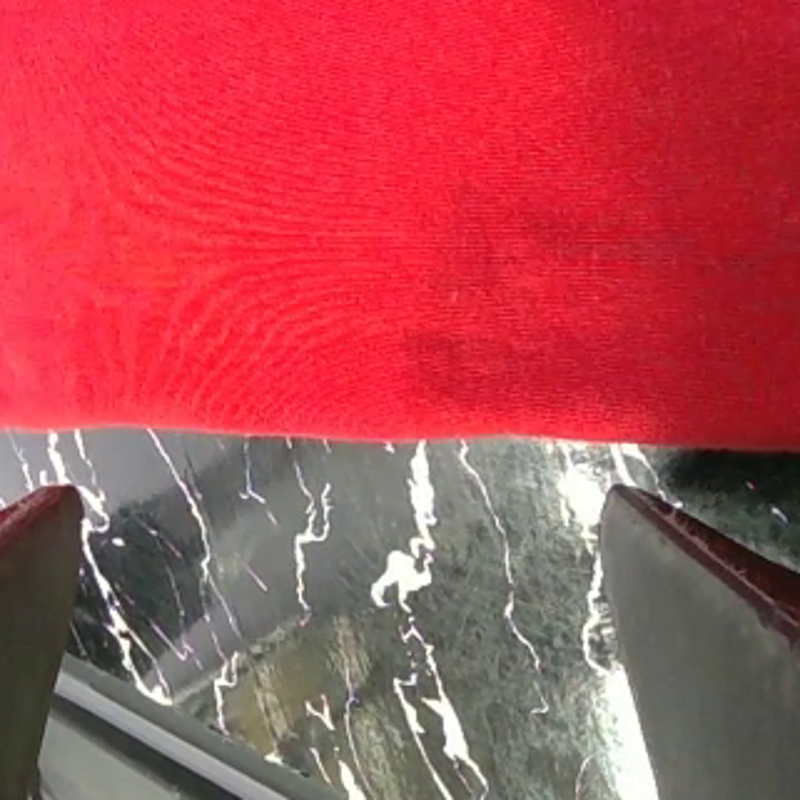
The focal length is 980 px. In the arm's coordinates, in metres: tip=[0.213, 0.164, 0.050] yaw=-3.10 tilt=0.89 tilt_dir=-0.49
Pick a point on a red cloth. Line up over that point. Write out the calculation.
Red cloth: at (679, 110)
Going straight down, the gripper lands at: (471, 440)
Offset right in the picture ≈ 0.028 m
Offset up in the picture ≈ 0.059 m
Picture right, in the arm's axes = (cos(yaw), sin(yaw)) = (cos(-3.10), sin(-3.10)) = (-0.999, -0.042)
Picture up, in the arm's axes = (-sin(yaw), cos(yaw)) = (0.042, -0.999)
Move = offset right * picture right + offset up * picture up = 0.028 * (-0.999, -0.042) + 0.059 * (0.042, -0.999) = (-0.025, -0.060) m
Target = tip + move = (0.213, 0.164) + (-0.025, -0.060) = (0.188, 0.104) m
Distance to move = sqrt((-0.025)^2 + (-0.060)^2) = 0.065 m
Lined up before the move (within 0.02 m)? 0.065 >= 0.02, so no
